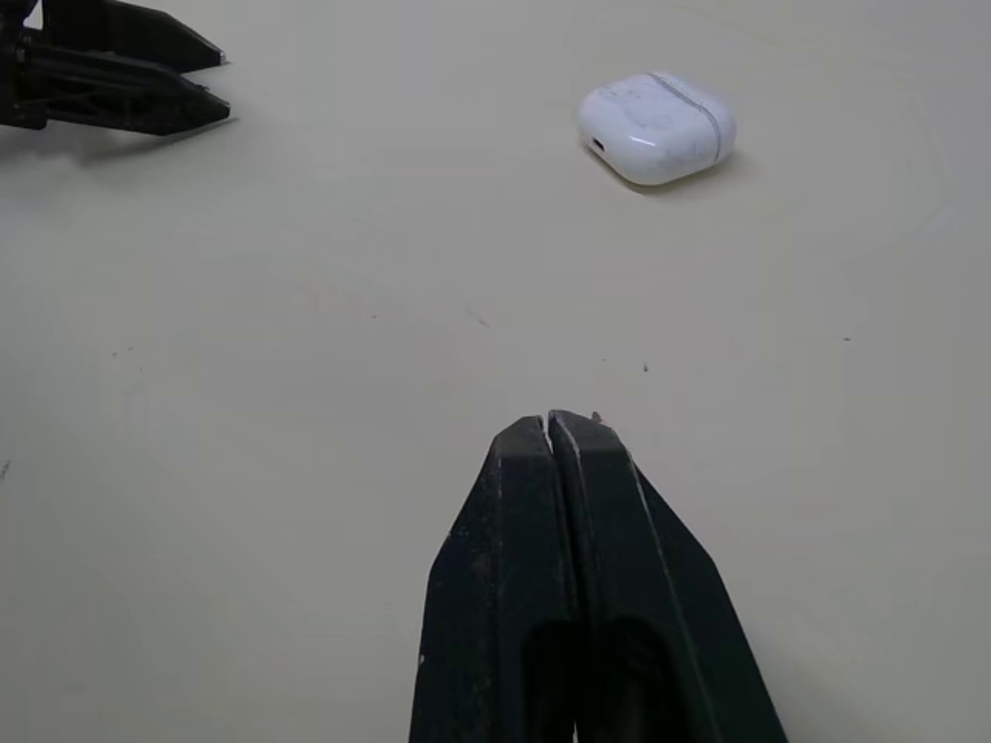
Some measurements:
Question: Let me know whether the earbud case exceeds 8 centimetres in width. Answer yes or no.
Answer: No.

